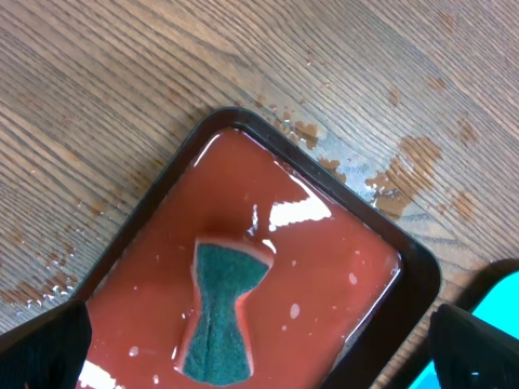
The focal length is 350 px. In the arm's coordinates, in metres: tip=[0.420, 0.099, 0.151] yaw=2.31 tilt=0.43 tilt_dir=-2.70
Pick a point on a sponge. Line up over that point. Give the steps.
Sponge: at (231, 264)
Where the gripper would land: (230, 232)
Gap right in the picture ≈ 0.000 m
Gap up in the picture ≈ -0.016 m
Picture right, in the arm's axes = (cos(yaw), sin(yaw)) = (cos(2.31), sin(2.31)) = (-0.674, 0.739)
Picture up, in the arm's axes = (-sin(yaw), cos(yaw)) = (-0.739, -0.674)
Move = gap right * picture right + gap up * picture up = 0.000 * (-0.674, 0.739) + (-0.016) * (-0.739, -0.674) = (0.012, 0.011) m
Goal = tip + move = (0.420, 0.099) + (0.012, 0.011) = (0.432, 0.110) m
Distance to move = sqrt(0.012^2 + 0.011^2) = 0.016 m
Already lined up (within 0.02 m)? 0.016 < 0.02, so yes
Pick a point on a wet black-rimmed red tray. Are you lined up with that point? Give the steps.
Wet black-rimmed red tray: at (404, 304)
Where the gripper would land: (230, 232)
Gap right in the picture ≈ 0.125 m
Gap up in the picture ≈ -0.052 m
Picture right, in the arm's axes = (cos(yaw), sin(yaw)) = (cos(2.31), sin(2.31)) = (-0.674, 0.739)
Picture up, in the arm's axes = (-sin(yaw), cos(yaw)) = (-0.739, -0.674)
Move = gap right * picture right + gap up * picture up = 0.125 * (-0.674, 0.739) + (-0.052) * (-0.739, -0.674) = (-0.046, 0.127) m
Goal = tip + move = (0.420, 0.099) + (-0.046, 0.127) = (0.374, 0.226) m
Distance to move = sqrt((-0.046)^2 + 0.127^2) = 0.135 m
Lined up (within 0.02 m)? 0.135 >= 0.02, so no
